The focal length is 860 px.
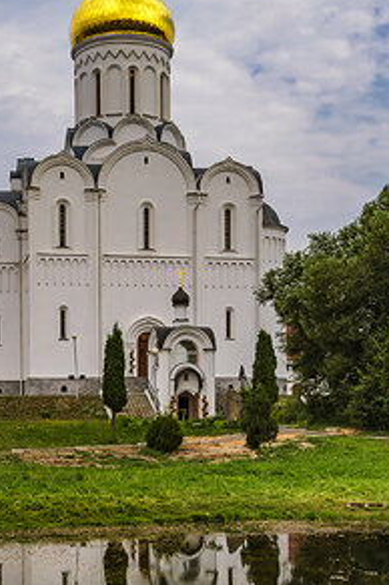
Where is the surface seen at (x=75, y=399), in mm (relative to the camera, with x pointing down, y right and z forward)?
(4215, -4697, 33591)

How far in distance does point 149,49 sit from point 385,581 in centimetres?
3675

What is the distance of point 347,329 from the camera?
30511 mm

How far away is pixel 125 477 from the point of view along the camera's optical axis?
54.9ft

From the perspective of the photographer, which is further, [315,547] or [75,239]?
[75,239]

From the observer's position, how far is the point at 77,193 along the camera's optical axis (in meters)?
39.0

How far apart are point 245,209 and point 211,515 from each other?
28.8 metres

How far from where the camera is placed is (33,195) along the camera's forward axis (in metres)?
38.0

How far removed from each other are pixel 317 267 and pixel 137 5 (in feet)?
59.8

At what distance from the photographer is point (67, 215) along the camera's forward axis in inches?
1526

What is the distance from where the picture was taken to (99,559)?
34.1ft

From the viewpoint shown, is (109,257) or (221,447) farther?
(109,257)

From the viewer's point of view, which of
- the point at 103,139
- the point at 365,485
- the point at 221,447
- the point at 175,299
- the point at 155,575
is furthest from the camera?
the point at 103,139

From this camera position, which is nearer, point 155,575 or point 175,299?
point 155,575

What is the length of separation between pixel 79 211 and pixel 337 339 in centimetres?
1400

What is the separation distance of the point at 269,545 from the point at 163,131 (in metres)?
32.6

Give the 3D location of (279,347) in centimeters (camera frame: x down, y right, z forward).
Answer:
(247, 372, 3836)

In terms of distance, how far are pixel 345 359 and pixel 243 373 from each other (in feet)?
25.7

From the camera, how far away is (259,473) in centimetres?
1794

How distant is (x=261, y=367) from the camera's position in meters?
23.2

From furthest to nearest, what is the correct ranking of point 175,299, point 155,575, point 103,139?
point 103,139 > point 175,299 > point 155,575

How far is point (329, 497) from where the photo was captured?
14891 mm

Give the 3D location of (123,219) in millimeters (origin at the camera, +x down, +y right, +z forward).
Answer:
(-3214, -3235, 39566)
